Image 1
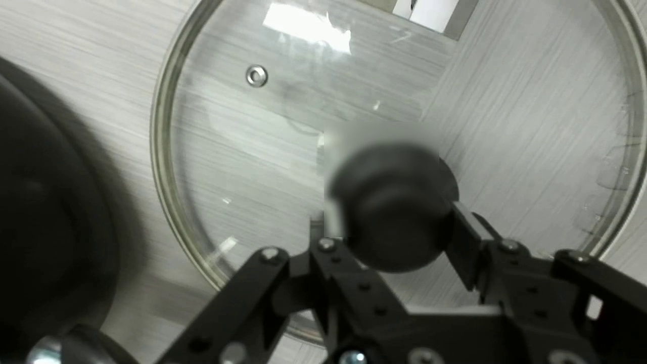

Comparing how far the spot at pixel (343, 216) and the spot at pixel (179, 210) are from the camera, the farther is the spot at pixel (179, 210).
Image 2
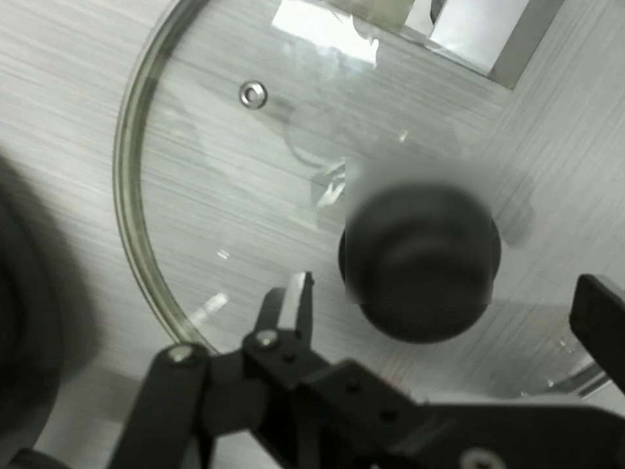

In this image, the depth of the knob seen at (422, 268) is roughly 15.5 cm.
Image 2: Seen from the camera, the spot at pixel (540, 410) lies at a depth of 9.2 cm.
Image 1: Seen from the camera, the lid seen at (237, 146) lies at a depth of 21.1 cm.
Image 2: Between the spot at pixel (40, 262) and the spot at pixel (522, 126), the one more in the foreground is the spot at pixel (522, 126).
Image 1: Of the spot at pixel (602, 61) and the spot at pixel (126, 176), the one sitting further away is the spot at pixel (126, 176).
